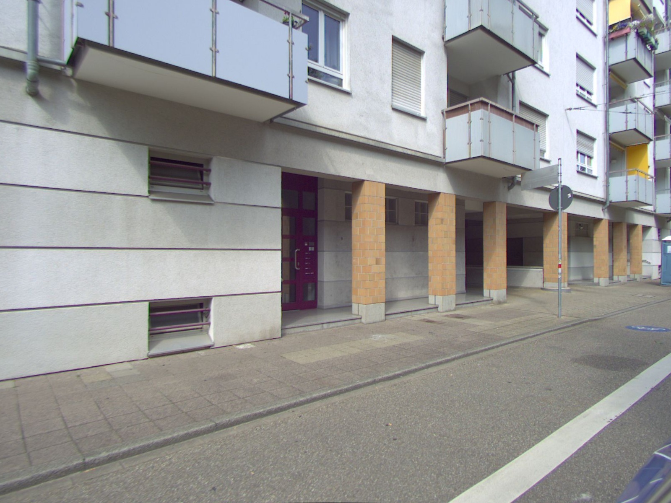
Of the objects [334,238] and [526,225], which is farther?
[526,225]

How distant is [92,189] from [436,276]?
755 centimetres

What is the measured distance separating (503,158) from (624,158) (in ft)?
45.2

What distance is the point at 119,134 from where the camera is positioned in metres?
5.42

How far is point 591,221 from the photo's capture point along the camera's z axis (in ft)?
66.3

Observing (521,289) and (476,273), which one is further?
(476,273)

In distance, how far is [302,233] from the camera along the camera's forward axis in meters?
9.22

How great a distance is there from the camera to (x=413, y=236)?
11.4 m

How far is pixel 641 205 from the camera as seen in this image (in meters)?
20.4

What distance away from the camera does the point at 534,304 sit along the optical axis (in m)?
11.6

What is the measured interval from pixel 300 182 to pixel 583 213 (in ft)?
41.0

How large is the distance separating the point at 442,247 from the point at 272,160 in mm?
4986

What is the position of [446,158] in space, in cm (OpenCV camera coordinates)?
(264, -214, 992)

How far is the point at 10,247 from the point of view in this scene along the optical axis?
4.70m

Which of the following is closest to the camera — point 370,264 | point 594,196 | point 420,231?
point 370,264

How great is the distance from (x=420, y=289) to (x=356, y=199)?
13.4 ft

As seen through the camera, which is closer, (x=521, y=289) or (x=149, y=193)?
(x=149, y=193)

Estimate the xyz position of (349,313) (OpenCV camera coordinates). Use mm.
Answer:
(305, 1336, 9393)

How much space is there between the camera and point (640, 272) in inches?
826

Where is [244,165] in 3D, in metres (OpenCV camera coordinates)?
(-1.45, -1.32, 6.61)

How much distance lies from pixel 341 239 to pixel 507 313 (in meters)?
4.28

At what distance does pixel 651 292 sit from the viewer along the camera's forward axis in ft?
50.8

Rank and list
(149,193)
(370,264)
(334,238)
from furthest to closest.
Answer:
(334,238) > (370,264) > (149,193)
